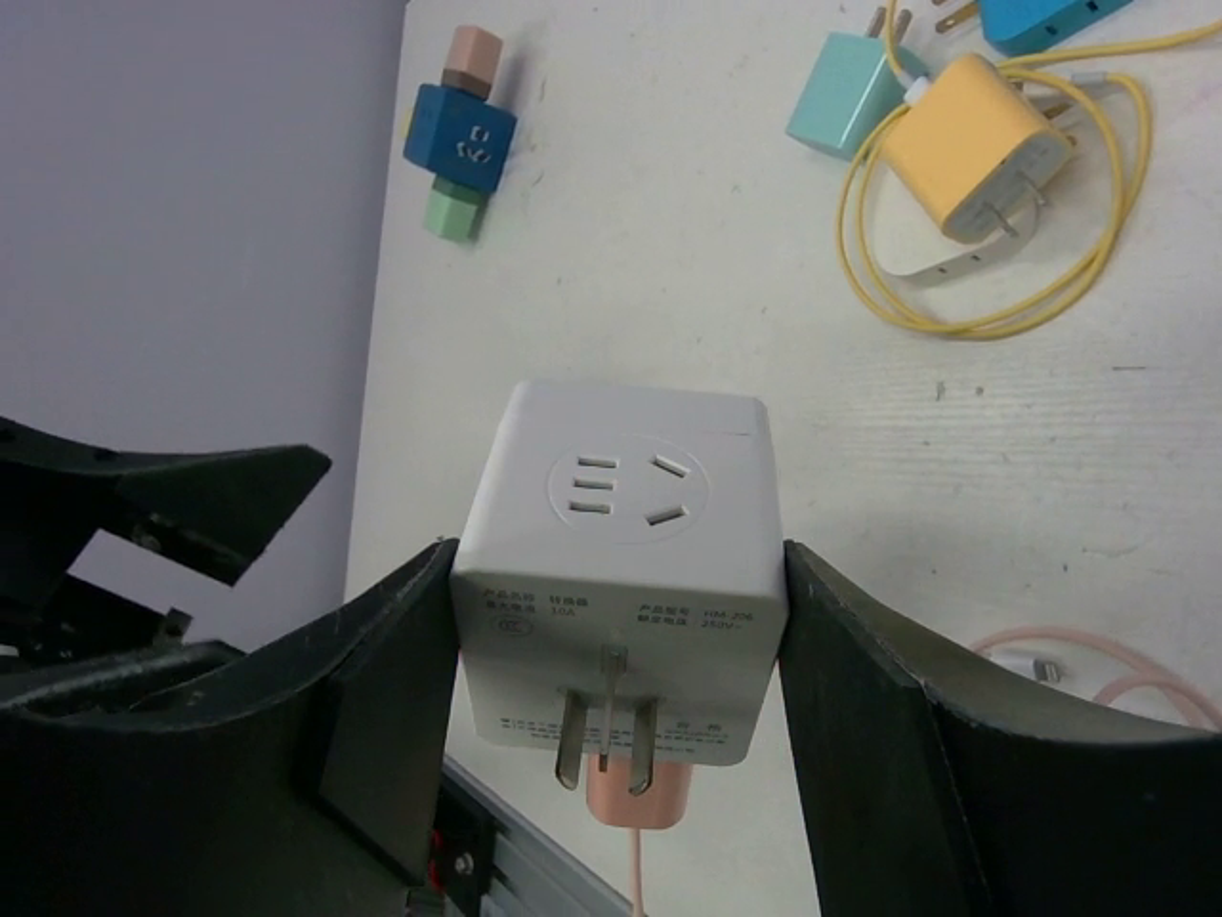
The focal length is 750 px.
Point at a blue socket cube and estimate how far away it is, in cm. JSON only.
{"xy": [461, 134], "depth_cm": 54.7}
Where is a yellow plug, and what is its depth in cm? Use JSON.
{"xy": [974, 151], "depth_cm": 23.3}
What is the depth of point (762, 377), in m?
0.352
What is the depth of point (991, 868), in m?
0.062
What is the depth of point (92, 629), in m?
0.264
